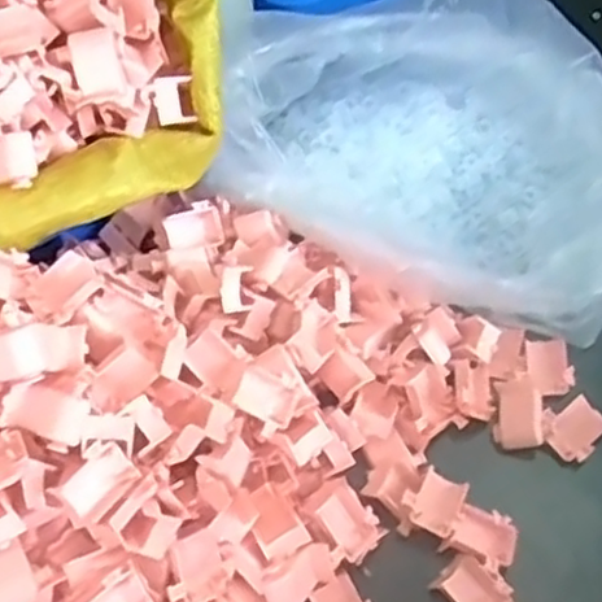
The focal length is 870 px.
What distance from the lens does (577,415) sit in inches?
16.45

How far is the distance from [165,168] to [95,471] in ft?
0.461

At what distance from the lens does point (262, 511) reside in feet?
1.263

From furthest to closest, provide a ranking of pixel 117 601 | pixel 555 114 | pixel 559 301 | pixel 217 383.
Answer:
1. pixel 555 114
2. pixel 559 301
3. pixel 217 383
4. pixel 117 601

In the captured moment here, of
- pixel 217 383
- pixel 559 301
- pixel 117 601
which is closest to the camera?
pixel 117 601

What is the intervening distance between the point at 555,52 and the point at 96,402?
11.73 inches

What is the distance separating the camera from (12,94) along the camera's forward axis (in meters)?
0.362

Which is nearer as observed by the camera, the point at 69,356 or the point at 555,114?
the point at 69,356

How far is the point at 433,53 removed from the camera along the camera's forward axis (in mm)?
493

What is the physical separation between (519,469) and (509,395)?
36 mm

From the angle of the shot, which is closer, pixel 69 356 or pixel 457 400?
pixel 69 356

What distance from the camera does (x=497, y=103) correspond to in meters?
0.496

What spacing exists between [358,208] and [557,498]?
0.172 metres

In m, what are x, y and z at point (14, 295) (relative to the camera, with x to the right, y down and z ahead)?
(-0.122, -0.002, 0.376)

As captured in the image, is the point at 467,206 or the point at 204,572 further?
the point at 467,206

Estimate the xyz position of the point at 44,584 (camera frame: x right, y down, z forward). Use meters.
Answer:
(-0.101, 0.111, 0.342)

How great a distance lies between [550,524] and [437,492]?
0.060m

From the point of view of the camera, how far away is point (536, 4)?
450mm

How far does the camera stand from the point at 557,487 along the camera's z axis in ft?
1.362

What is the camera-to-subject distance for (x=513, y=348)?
437 mm

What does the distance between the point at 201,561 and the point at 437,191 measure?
0.790 feet

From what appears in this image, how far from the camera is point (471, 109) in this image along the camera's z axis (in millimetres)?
504

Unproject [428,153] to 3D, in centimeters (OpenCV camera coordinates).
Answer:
(7.2, -8.3, 49.2)
